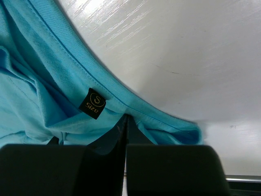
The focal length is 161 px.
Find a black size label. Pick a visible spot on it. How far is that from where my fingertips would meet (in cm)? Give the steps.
Where the fingertips would meet: at (127, 117), depth ≈ 14.9 cm
Black size label: at (92, 103), depth ≈ 12.3 cm
Ahead = object depth − fingertip depth = 12.3 − 14.9 = -2.6 cm
Right of the fingertips ≈ -2.6 cm
Down from the fingertips ≈ -1.4 cm
Total distance = √(ahead² + right² + down²) = √((-2.6)² + (-2.6)² + (-1.4)²) = 3.9 cm
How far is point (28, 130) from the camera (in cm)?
19.6
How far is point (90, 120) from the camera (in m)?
0.154
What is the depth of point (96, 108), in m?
0.125
